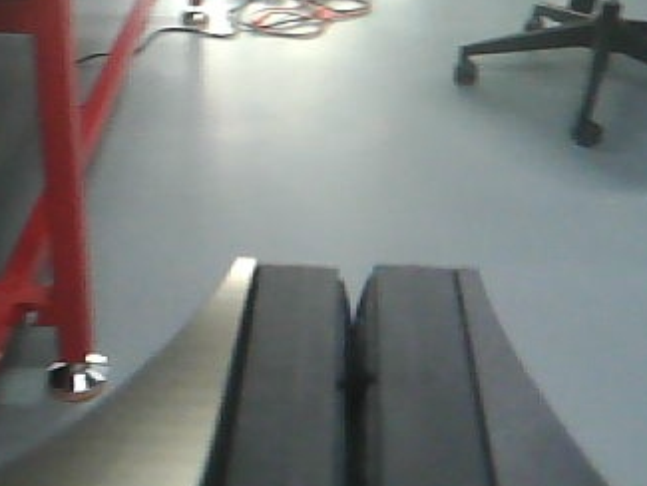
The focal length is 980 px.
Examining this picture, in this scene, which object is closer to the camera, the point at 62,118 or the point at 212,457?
the point at 212,457

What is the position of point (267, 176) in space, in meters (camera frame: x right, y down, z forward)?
(-0.105, -0.124, 1.834)

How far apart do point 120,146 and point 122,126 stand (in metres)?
0.084

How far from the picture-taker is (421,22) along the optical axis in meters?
2.622

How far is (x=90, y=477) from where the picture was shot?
8.2cm

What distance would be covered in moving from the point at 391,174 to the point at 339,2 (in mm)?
993

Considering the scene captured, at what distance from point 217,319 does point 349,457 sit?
2.6 cm

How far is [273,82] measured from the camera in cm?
220.2

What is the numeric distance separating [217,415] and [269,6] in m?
2.645

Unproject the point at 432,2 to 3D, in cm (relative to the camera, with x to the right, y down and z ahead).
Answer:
(31.3, -68.3, 275.0)

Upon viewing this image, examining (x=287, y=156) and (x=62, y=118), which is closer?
(x=62, y=118)

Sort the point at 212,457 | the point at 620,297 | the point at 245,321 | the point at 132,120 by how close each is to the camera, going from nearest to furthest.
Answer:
the point at 212,457
the point at 245,321
the point at 620,297
the point at 132,120

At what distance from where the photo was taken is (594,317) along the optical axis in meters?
1.544

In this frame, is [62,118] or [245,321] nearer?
[245,321]

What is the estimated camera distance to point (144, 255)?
1608 millimetres

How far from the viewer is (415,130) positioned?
2010 mm

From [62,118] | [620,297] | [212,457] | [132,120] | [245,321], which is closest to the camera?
[212,457]

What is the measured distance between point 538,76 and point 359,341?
2.227m

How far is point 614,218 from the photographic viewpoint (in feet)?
5.749

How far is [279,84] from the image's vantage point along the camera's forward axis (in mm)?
2194

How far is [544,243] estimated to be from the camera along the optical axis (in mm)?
1687

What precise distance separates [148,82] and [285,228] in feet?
2.277

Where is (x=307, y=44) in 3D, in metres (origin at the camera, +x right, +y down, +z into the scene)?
(-0.041, -0.498, 2.441)
